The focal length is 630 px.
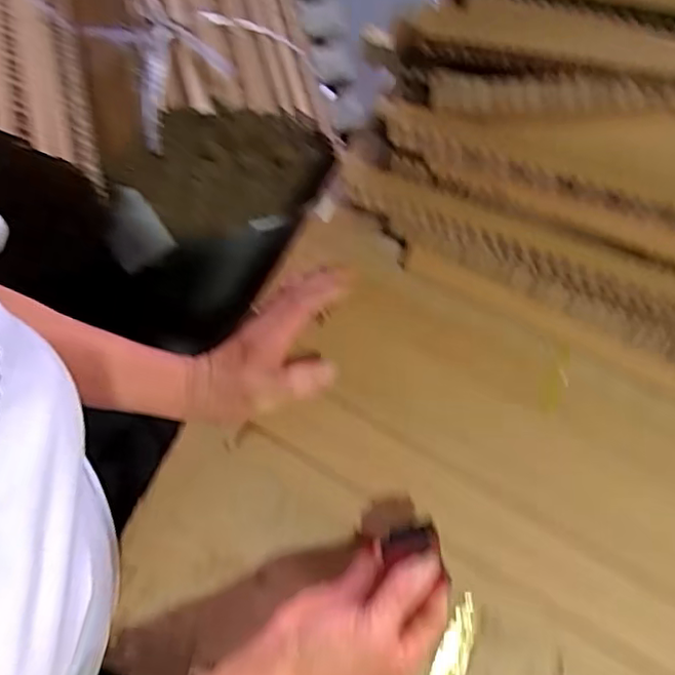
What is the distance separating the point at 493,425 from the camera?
1.666ft

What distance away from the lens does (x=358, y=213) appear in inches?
24.67

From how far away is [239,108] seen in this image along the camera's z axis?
0.940m

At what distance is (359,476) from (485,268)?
8.35 inches

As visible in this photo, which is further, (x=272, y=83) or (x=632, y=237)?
(x=272, y=83)

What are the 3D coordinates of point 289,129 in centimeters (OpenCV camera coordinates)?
(-7.4, -33.2, 100.0)

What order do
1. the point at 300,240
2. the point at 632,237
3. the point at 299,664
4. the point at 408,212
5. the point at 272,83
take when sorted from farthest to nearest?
the point at 272,83
the point at 300,240
the point at 408,212
the point at 632,237
the point at 299,664

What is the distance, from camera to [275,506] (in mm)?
537

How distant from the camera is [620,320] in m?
0.526

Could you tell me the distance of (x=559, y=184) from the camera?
49.5 centimetres

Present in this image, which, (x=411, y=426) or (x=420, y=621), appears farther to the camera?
(x=411, y=426)

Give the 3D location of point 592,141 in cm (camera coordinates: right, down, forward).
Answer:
(22.2, -17.1, 52.7)

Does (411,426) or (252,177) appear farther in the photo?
(252,177)

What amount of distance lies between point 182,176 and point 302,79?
254 mm

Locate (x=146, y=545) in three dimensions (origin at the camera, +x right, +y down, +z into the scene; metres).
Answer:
(-0.159, 0.174, 0.552)

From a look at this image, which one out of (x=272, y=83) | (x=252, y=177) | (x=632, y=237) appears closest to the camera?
(x=632, y=237)

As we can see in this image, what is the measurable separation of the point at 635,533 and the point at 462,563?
0.447ft

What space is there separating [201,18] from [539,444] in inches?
31.74

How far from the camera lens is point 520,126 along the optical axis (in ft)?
1.749

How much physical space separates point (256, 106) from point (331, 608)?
29.72 inches

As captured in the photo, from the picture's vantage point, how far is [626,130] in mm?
509

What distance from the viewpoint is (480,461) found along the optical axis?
0.505m

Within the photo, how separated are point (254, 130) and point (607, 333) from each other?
2.182 feet
